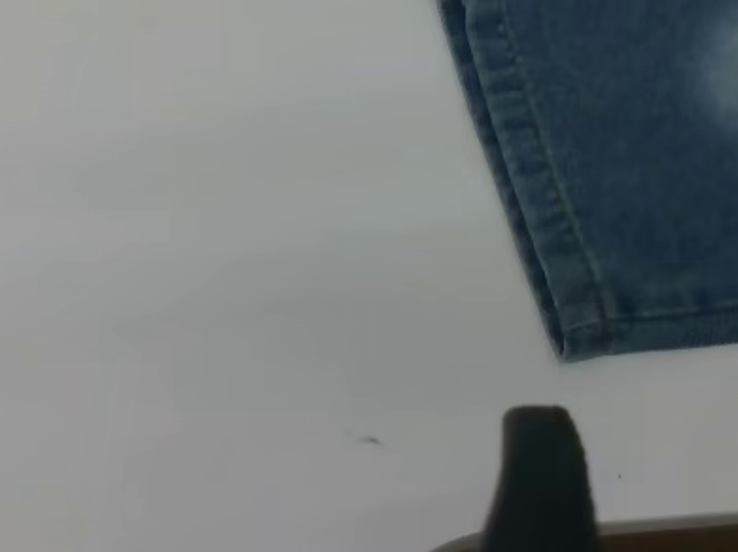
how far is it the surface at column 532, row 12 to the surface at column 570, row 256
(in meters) 0.097
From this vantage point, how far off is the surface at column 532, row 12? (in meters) 0.424
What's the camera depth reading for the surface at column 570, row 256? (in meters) 0.391
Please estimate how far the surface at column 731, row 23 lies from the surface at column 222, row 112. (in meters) 0.189
